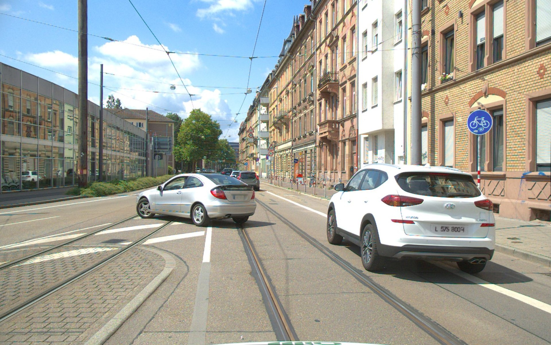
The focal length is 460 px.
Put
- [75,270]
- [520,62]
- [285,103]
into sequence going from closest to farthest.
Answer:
[75,270] < [520,62] < [285,103]

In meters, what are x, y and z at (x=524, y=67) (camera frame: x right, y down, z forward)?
(7.08, -2.82, 13.44)

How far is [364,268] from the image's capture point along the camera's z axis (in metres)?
7.38

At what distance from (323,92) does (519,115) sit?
2346 centimetres

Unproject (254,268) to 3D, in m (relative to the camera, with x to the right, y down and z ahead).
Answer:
(-0.41, 1.49, 7.34)

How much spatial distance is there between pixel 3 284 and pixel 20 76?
1022 inches

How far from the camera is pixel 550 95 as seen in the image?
12428 millimetres

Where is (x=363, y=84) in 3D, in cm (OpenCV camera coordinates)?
(474, -461, 2643)

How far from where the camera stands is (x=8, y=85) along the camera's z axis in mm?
26838

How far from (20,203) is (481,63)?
19.8 metres

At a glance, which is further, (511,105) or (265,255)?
(511,105)

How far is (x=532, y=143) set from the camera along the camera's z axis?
13197 mm

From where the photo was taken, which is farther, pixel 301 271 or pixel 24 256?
pixel 24 256

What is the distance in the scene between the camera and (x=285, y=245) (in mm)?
9497

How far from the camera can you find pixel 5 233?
454 inches

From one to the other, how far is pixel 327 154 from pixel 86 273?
32.3 metres

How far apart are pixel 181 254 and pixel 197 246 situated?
0.85 meters

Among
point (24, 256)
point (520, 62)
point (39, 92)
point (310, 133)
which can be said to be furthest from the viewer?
point (310, 133)

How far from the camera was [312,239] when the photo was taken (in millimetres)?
10538

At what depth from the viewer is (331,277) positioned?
667 cm

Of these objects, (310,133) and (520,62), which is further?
(310,133)

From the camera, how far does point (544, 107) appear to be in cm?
1290

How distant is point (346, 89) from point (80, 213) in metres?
20.4
